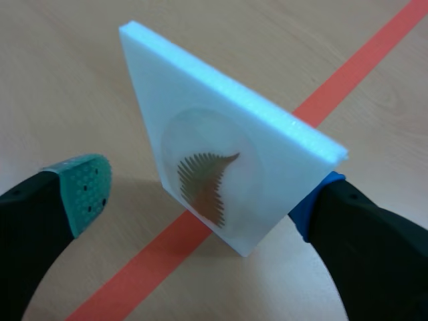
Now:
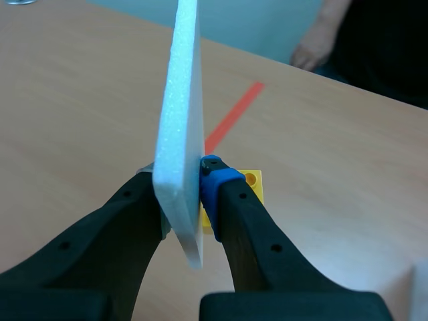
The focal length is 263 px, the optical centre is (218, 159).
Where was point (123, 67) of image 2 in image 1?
out of view
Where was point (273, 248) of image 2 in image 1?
on the gripper
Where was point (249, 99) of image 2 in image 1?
[414, 15]
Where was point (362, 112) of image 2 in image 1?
out of view
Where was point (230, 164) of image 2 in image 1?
[378, 121]
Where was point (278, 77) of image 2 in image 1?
out of view
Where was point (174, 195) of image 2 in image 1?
moved
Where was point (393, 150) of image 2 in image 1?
out of view
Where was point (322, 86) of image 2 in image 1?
out of view
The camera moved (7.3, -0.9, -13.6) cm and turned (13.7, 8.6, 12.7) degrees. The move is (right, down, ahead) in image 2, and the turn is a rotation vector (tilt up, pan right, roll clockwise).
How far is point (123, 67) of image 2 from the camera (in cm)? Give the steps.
In image 1: out of view, so can't triangulate
Estimated depth ≈ 49.0 cm
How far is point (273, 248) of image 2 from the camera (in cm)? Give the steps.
In image 1: it moves with the camera, so can't triangulate
Estimated depth ≈ 6.7 cm
